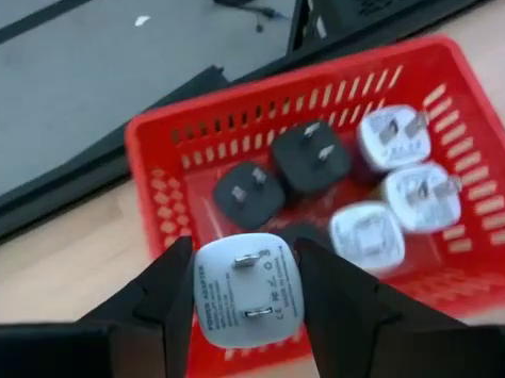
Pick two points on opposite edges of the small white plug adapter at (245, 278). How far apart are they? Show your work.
Real span ≈ 3.0 cm
Opposite edges: (240, 235), (254, 347)
Span in the image = √((254 - 240)² + (347 - 235)²) = 113 px
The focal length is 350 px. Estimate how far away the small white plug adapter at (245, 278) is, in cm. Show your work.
Depth = focal length × real span / span in the image = 350 × 3.0 / 113 = 9.3 cm
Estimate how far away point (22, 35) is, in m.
1.303
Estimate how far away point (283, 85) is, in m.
0.154
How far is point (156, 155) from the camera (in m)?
0.169
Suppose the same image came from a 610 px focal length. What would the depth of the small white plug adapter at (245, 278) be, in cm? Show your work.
Depth = focal length × real span / span in the image = 610 × 3.0 / 113 = 16.2 cm
